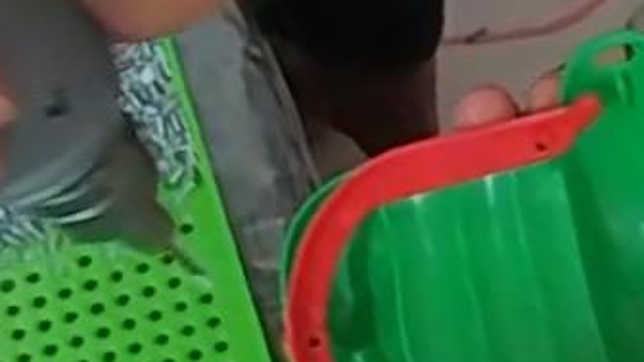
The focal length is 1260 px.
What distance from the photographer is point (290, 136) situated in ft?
1.206

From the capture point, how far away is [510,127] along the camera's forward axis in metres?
0.280

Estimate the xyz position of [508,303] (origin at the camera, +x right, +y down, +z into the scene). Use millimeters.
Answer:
(43, 28, 286)

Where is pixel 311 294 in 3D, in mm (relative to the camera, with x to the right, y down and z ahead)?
(-2, 26, 287)

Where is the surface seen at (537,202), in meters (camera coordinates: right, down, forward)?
(0.050, 0.005, 0.289)

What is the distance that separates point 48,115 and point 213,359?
14.6 cm

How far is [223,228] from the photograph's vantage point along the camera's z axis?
34.6 centimetres

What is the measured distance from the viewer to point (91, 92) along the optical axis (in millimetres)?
197

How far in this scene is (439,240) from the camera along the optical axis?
0.952ft

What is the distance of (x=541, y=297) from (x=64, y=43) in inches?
5.37

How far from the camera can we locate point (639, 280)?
0.305 meters

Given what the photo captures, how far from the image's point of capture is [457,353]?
285mm

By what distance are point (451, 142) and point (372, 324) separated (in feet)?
0.164

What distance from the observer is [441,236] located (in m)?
0.290

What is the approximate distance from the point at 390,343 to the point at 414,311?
15 millimetres

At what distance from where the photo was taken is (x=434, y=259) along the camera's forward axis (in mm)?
290

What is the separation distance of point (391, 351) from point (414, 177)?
0.043 metres
